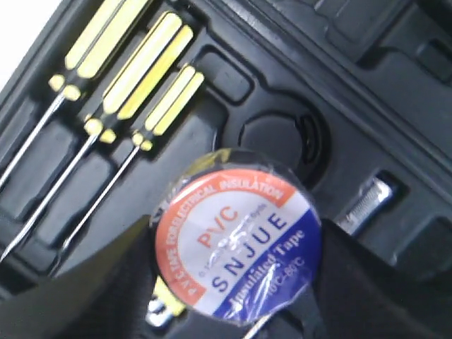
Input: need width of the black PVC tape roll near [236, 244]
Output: 5.2 centimeters
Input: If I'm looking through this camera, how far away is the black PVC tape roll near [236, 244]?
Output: 10.7 centimeters
